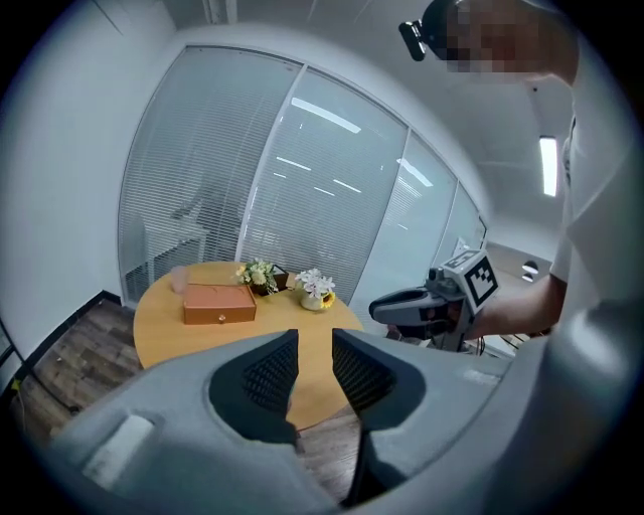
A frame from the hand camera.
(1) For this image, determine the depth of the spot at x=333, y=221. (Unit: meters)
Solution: 1.250 meters, roughly.
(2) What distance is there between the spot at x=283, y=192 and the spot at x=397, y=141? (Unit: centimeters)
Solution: They're about 125.8 centimeters apart.
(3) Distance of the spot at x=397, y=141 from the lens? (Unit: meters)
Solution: Depth: 1.209 meters.
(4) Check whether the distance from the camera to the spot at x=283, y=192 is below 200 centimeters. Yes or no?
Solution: yes
